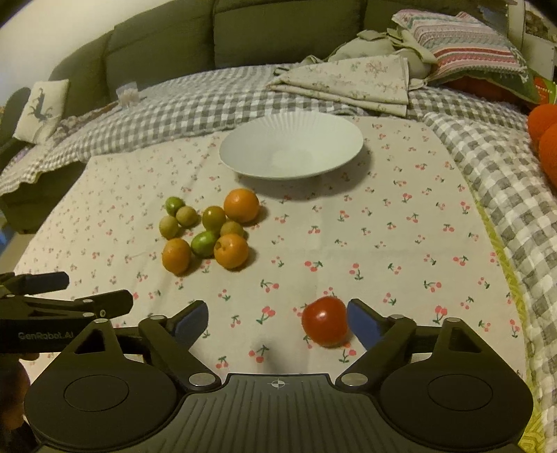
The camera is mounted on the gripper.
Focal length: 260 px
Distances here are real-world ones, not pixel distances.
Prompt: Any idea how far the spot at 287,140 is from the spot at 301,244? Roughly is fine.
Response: Somewhere around 23 cm.

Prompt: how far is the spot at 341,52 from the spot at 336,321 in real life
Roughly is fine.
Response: It comes to 74 cm.

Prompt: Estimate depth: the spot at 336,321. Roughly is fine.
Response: I'd estimate 18 cm.

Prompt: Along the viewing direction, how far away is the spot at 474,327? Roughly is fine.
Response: The camera is 17 cm from the spot at 474,327.

